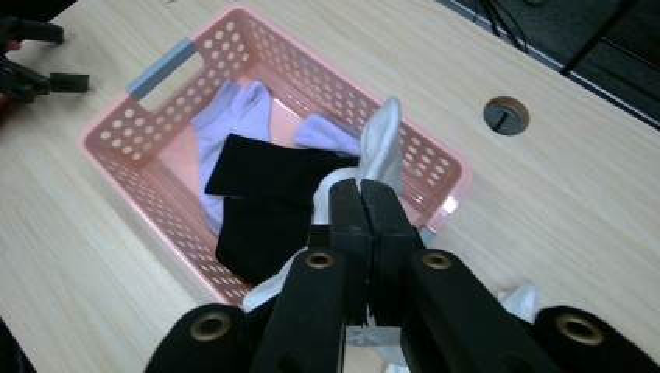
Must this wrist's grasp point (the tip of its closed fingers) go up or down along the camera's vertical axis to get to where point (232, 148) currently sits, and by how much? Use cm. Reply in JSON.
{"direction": "up", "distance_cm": 4.7}

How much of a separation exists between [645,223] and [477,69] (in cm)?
22.8

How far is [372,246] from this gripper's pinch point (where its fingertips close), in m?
0.033

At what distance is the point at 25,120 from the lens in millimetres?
415

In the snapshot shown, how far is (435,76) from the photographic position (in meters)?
0.394

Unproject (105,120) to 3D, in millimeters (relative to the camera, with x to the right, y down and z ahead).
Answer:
(-207, -61, 310)

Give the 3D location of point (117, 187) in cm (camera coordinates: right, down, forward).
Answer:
(-18.0, 0.1, 28.5)

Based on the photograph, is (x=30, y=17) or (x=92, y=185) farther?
(x=30, y=17)

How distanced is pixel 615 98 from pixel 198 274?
134.0 centimetres

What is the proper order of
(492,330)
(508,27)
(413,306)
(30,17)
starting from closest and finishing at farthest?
(492,330) < (413,306) < (30,17) < (508,27)

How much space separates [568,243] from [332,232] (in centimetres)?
34.0

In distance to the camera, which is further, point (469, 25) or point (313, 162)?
point (469, 25)

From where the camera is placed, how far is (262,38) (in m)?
0.359

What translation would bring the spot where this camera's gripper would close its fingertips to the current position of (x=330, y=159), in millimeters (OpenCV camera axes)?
(-7, -33, 219)

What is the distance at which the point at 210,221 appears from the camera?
349 millimetres

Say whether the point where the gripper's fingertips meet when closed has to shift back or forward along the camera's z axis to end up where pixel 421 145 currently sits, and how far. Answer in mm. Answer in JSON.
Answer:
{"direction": "forward", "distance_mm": 181}

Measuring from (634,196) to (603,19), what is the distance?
1184 millimetres

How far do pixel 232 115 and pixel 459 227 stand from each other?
0.902 feet

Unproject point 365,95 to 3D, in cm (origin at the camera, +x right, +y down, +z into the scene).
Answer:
(3.1, -8.0, 29.7)

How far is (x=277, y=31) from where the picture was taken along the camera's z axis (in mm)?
329

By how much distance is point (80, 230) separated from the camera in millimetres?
364

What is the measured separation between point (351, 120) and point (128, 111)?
0.223 meters

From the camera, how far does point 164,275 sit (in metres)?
0.342

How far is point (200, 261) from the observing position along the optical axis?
0.277 m

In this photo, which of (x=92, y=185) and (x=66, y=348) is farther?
(x=92, y=185)

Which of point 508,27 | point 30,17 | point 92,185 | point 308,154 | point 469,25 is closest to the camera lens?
point 308,154

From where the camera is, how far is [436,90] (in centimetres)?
38.8
